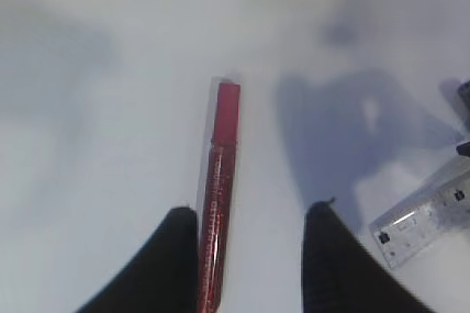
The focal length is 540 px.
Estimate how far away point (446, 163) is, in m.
0.31
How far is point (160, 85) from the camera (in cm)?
28.1
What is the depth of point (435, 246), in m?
0.31
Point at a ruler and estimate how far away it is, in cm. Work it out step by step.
Location: (467, 201)
Opposite edges: (437, 187), (457, 228)
Span in the image = sqrt((457 - 437)**2 + (228 - 187)**2) = 46 px
Physical span ~ 2.7 cm
Distance from the camera = focal length * physical span / span in the image = 540 * 2.7 / 46 = 31.7 cm
